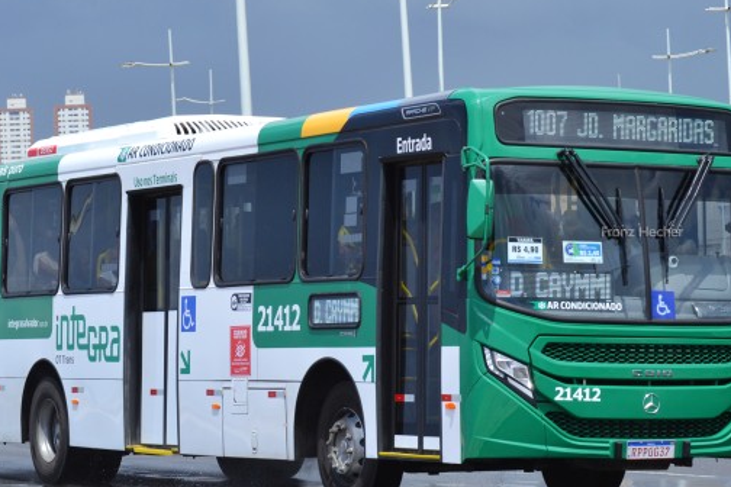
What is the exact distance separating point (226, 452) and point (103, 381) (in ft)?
8.58

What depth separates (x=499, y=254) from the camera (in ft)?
46.1

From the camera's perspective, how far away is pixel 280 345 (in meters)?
16.4

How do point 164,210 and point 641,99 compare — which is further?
point 164,210

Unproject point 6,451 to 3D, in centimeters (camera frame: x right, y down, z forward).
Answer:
(-497, 288, 2704)

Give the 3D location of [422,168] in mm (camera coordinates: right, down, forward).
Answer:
(435, -568, 14888)

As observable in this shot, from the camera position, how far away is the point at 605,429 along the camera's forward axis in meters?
14.1

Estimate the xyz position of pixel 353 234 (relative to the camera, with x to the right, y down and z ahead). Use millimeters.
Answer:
(-98, -75, 15502)

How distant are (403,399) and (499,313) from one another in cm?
136

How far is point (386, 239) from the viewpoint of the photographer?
49.5 feet

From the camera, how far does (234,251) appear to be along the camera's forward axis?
17.3 metres

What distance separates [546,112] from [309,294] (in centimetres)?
273

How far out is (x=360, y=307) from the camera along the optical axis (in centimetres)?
1531

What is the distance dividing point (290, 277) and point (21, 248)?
5597 millimetres

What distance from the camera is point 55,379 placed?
2026 centimetres

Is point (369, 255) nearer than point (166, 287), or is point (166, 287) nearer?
point (369, 255)

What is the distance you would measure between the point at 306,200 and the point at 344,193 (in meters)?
0.56

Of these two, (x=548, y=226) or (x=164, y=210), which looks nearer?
(x=548, y=226)

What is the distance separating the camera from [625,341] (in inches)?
554

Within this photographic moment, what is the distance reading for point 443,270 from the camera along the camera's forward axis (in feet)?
47.5

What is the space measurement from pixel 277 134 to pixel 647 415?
4.39 metres
